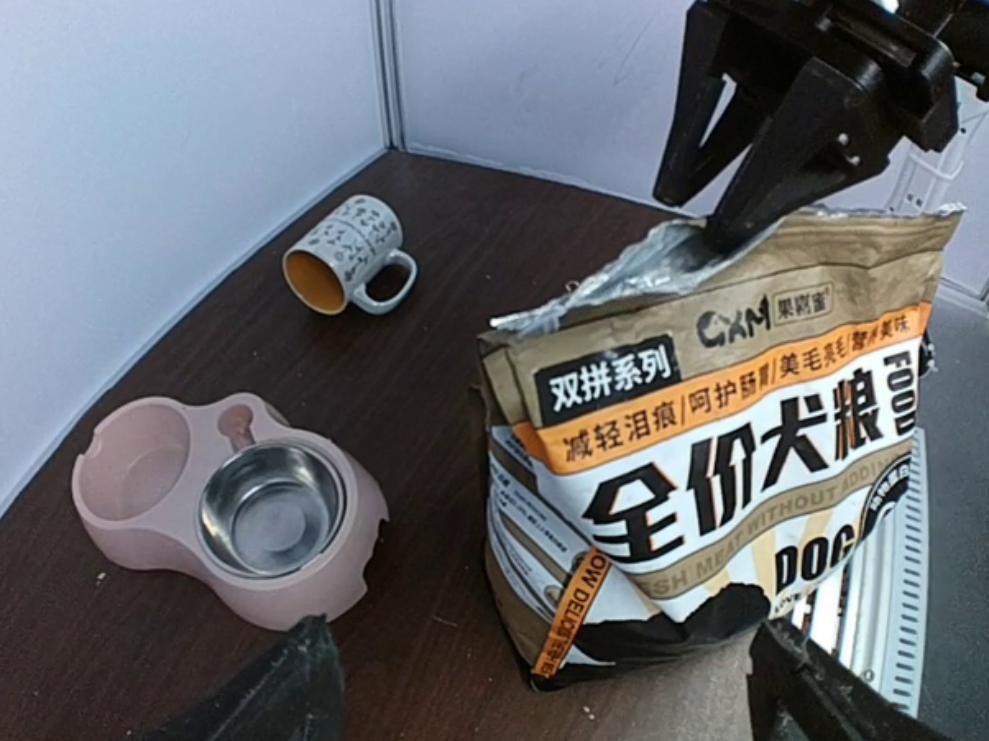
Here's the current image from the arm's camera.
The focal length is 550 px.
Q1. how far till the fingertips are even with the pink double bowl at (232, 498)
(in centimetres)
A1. 24.4

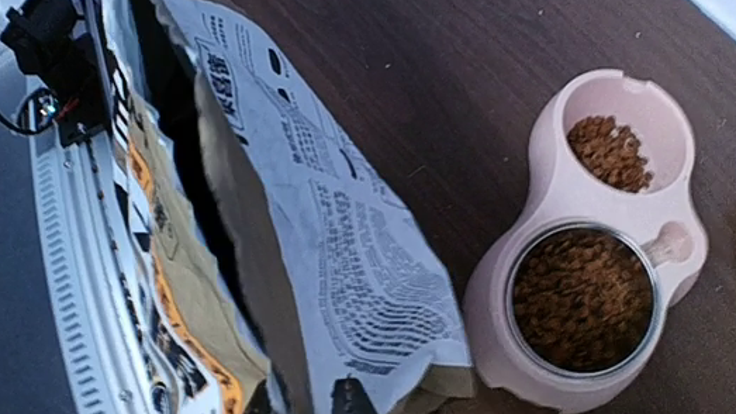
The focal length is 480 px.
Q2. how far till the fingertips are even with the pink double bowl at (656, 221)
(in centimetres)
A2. 18.1

